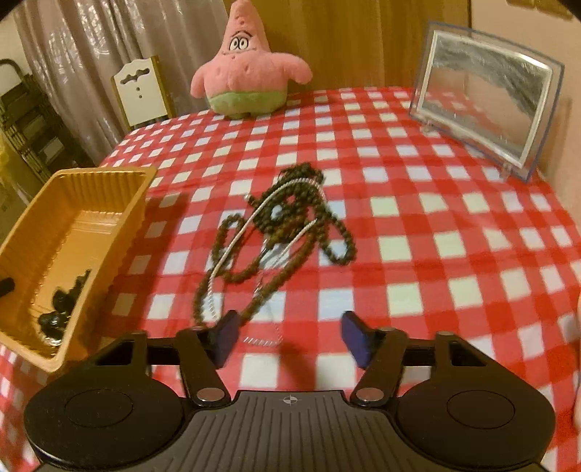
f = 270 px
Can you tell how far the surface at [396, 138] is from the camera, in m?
About 0.340 m from the camera.

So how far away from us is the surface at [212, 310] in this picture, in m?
I'd estimate 0.220 m.

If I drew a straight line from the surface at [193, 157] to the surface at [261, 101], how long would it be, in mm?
Somewhere around 156 mm.

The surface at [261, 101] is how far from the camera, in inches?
It's roughly 16.8 in from the lens.

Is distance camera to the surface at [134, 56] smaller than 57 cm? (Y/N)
N

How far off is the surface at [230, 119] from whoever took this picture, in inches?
Its depth is about 19.2 in.

